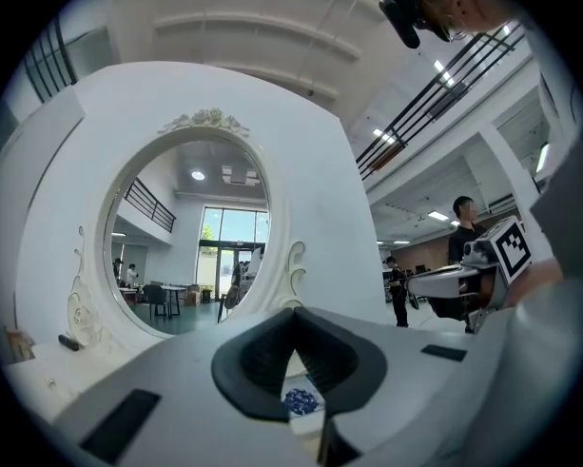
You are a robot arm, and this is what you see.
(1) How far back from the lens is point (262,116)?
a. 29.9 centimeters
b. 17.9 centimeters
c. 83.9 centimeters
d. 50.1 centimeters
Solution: d. 50.1 centimeters
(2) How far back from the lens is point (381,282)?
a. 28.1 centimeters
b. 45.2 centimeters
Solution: b. 45.2 centimeters
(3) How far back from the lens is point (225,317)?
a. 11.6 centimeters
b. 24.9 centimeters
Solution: b. 24.9 centimeters
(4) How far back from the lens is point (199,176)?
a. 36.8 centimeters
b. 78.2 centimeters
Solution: a. 36.8 centimeters
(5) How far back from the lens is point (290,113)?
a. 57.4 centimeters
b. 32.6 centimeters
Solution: a. 57.4 centimeters
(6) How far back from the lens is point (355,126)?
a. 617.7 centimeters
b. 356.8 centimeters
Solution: b. 356.8 centimeters
